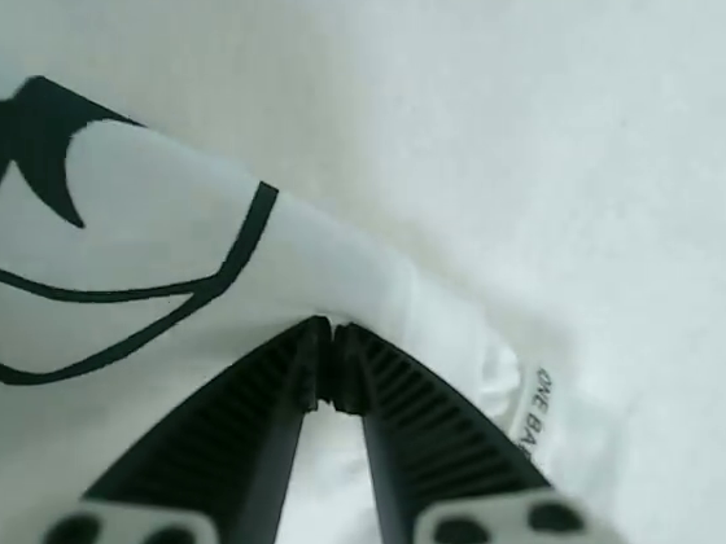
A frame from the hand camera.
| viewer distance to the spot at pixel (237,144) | 12.9cm |
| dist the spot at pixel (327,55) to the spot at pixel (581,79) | 5.5cm |
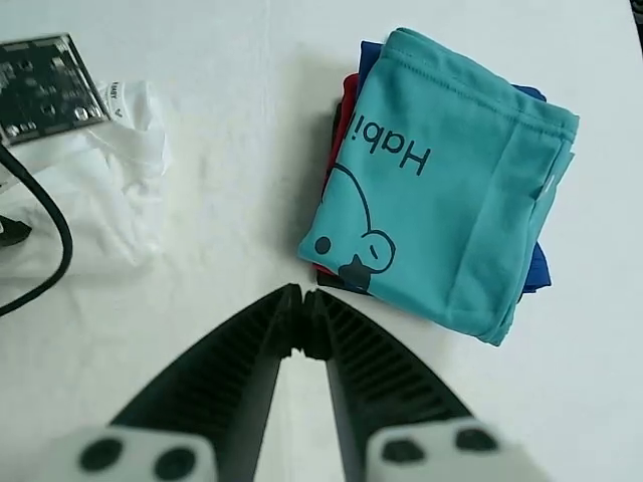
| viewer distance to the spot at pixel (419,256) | 29.7cm |
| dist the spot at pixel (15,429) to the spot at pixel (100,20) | 28.7cm |
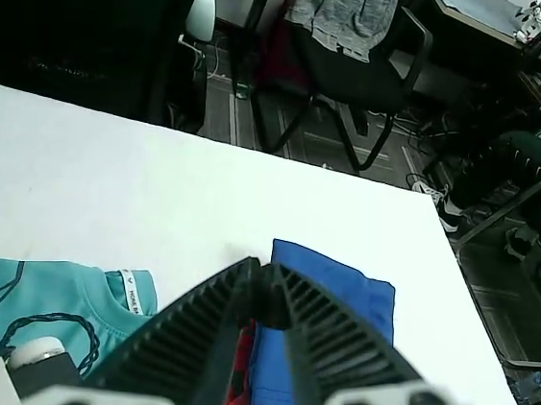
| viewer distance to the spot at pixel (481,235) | 205.7cm |
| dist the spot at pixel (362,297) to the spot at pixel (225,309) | 36.0cm |
